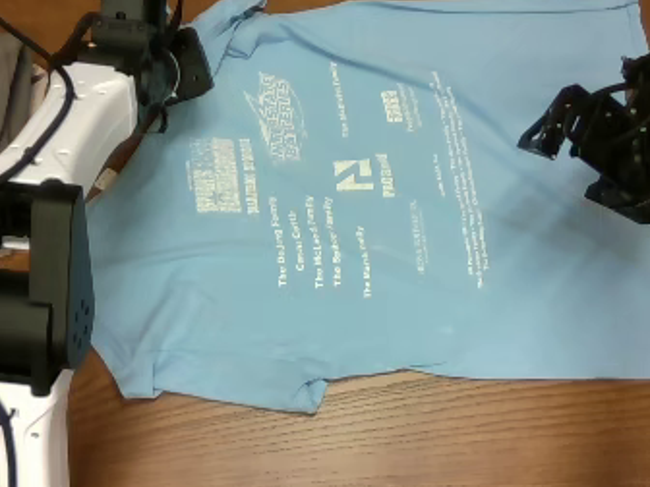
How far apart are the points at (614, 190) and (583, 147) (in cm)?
5.5
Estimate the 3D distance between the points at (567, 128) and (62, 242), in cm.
46.7
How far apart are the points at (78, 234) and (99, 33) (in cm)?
28.5
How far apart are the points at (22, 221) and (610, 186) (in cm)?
51.0
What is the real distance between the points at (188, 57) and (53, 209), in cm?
39.0
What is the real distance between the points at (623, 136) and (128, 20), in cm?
43.9
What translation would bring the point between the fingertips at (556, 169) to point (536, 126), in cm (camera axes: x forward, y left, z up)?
-4.3, 3.1, 3.6
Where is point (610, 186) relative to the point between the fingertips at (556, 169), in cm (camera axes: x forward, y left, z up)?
-8.5, -2.3, -2.3
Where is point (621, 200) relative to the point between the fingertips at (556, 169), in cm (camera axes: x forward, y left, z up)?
-7.7, -3.7, -3.5
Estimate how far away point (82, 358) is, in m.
0.594
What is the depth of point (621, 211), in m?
0.838
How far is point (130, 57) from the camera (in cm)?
71.6
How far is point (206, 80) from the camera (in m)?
0.893
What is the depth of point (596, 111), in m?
0.774
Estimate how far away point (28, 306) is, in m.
0.557
